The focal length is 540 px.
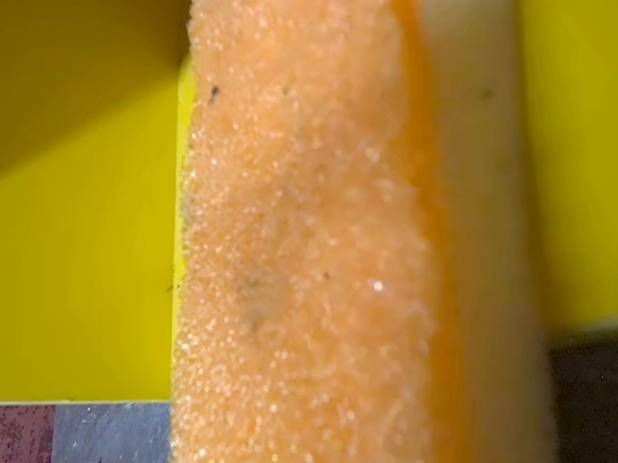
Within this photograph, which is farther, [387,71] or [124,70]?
[124,70]

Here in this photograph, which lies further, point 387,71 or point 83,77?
point 83,77

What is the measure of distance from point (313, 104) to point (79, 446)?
1.035 ft

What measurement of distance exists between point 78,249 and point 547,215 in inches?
5.51

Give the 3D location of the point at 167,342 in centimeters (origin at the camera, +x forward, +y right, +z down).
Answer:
(17.2, -4.6, 3.4)

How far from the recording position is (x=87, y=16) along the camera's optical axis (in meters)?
0.187

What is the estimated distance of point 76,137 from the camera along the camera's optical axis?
173 millimetres

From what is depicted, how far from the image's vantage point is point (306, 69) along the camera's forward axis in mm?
86

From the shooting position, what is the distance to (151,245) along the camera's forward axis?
17.7 centimetres

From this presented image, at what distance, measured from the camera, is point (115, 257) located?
169 mm

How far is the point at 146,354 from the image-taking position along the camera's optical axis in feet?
0.548

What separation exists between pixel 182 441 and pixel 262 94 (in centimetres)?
6.8

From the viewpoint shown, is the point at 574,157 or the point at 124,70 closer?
the point at 574,157

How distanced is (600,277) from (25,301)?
147 millimetres

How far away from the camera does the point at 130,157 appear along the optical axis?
18.1 centimetres

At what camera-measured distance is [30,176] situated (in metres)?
0.162

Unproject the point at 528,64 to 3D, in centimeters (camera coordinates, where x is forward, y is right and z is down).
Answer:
(7.1, 2.8, -2.0)

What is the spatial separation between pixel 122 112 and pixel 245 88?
0.095m

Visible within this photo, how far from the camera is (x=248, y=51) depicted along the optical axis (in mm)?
106

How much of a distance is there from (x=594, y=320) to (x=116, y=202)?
5.88 inches

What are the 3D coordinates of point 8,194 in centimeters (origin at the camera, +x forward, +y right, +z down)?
(15.7, -8.9, -1.0)
